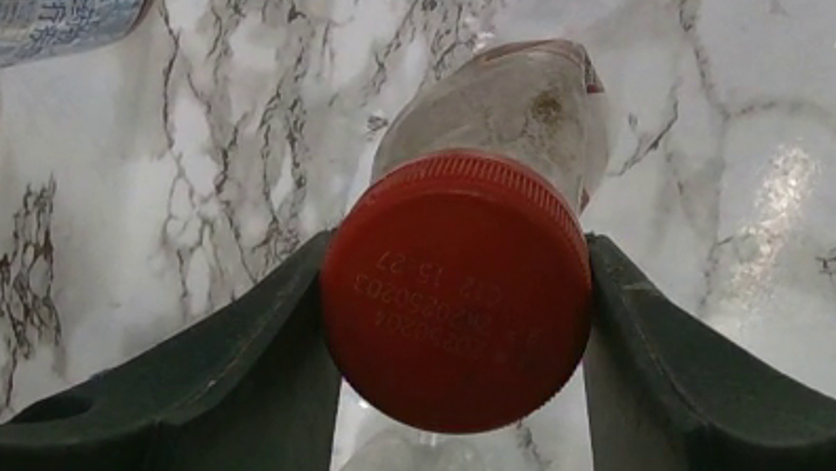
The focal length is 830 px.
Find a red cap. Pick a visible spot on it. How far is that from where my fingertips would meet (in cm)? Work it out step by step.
Where the fingertips would meet: pixel (464, 252), depth ≈ 14.9 cm
Red cap: pixel (454, 273), depth ≈ 11.8 cm
Ahead = object depth − fingertip depth = 11.8 − 14.9 = -3.1 cm
Right of the fingertips ≈ 0.0 cm
Down from the fingertips ≈ -0.1 cm
Straight-line distance = √(ahead² + right² + down²) = √((-3.1)² + 0.0² + (-0.1)²) = 3.1 cm
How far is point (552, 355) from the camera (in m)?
0.121
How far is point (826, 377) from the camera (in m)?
0.267
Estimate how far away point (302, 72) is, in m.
0.265
